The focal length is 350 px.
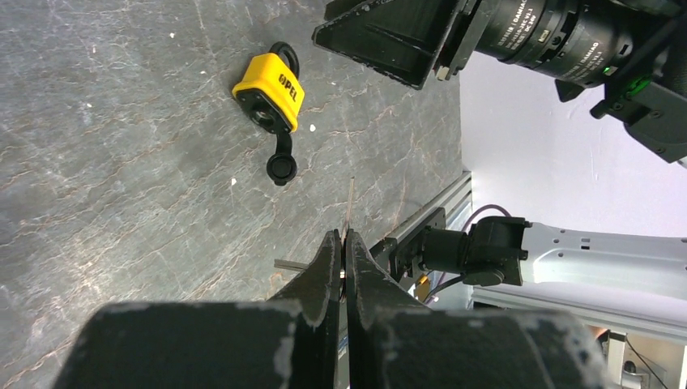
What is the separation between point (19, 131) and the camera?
15.0 cm

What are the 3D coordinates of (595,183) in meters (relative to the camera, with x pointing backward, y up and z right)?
(-0.650, 0.023, 0.459)

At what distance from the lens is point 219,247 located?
0.24 metres

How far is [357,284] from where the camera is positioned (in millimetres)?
90

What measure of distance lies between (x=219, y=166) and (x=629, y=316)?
831mm

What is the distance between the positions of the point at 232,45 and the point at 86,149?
116mm

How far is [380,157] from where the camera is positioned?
423mm

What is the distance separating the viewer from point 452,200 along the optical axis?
0.67 metres

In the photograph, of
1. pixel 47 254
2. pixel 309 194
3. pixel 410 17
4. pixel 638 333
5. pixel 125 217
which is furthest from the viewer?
pixel 638 333

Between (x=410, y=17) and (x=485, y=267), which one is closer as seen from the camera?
(x=410, y=17)

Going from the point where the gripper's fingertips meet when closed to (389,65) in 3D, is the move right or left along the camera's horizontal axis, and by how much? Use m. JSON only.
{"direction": "right", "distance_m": 0.029}

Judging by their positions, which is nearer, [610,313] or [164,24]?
[164,24]

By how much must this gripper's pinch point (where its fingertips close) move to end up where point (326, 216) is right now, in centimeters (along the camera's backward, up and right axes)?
(-19.1, -0.2, -2.0)

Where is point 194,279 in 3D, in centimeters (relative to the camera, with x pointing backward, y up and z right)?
(-22.4, -5.4, -9.9)

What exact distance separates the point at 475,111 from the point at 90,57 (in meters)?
0.68

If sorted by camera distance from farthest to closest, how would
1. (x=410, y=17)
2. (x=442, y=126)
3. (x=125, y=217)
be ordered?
(x=442, y=126)
(x=410, y=17)
(x=125, y=217)

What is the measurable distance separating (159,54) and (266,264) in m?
0.16

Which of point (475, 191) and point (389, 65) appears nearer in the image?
point (389, 65)

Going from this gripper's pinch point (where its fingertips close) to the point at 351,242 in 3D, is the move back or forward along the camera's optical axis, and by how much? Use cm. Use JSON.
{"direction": "back", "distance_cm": 2.1}

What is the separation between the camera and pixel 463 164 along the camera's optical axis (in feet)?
2.52

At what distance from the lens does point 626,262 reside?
377 millimetres

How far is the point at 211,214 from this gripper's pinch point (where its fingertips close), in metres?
0.12

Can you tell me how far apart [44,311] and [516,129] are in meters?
0.73

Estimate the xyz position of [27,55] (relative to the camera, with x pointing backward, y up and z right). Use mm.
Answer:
(-151, 61, -139)

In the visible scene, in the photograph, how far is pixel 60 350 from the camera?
166mm

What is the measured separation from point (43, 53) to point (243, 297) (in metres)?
0.18

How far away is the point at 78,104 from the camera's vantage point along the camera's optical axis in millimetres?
167
